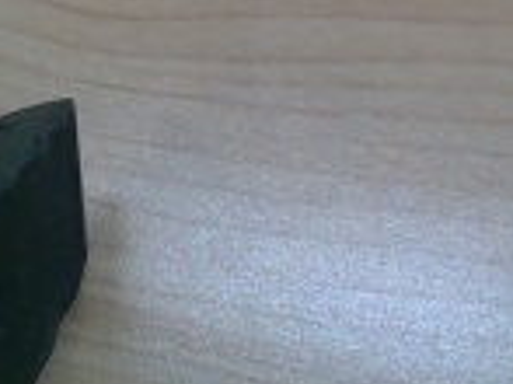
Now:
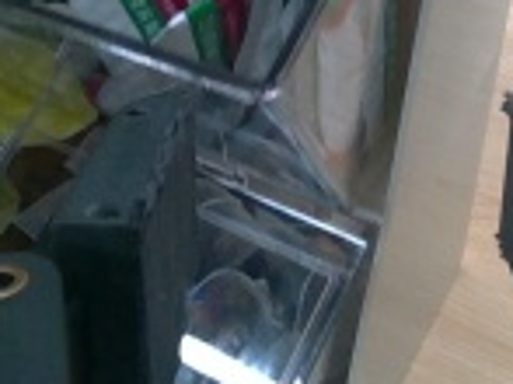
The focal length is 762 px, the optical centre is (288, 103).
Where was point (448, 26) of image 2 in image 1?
out of view
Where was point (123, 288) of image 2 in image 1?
on the gripper
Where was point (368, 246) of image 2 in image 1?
out of view
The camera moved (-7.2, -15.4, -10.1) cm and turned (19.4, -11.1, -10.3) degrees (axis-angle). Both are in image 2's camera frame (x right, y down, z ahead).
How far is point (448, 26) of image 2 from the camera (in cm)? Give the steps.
Match in image 1: out of view, so can't triangulate
Estimated depth ≈ 19.4 cm
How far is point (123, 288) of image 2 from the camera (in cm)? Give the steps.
Match in image 1: it moves with the camera, so can't triangulate
Estimated depth ≈ 6.6 cm
